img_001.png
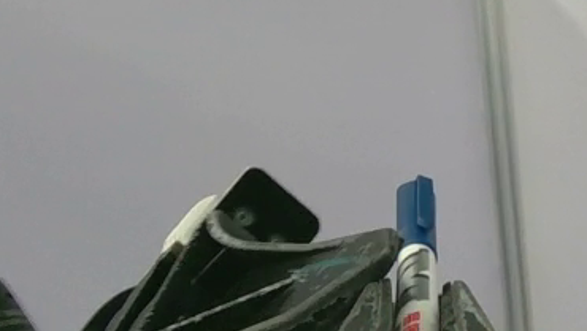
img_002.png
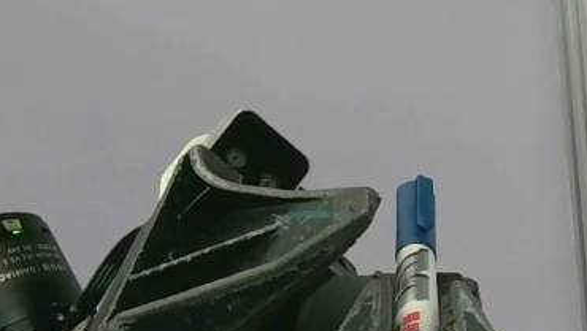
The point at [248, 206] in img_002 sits twenty-two centimetres from the camera.
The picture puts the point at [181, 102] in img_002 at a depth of seventy-five centimetres.
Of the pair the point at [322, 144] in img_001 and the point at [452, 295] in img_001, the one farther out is the point at [322, 144] in img_001.
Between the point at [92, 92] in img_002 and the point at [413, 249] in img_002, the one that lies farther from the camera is the point at [92, 92] in img_002.
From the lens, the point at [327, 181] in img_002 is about seventy-nine centimetres away.
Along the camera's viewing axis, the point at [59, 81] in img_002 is seventy-one centimetres out.
